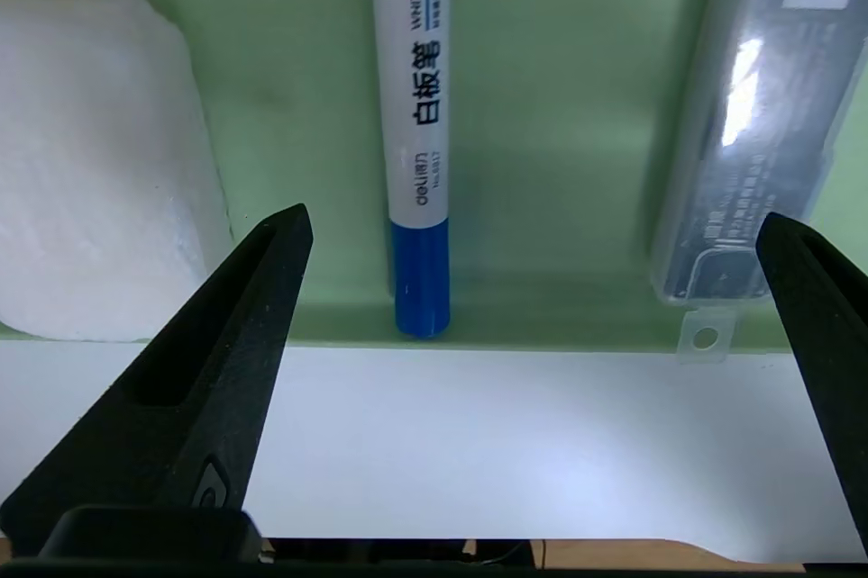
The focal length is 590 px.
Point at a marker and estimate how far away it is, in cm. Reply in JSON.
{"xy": [424, 135], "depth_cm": 13.5}
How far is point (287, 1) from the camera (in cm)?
13.2
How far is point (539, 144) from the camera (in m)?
0.153
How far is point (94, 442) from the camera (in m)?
0.072
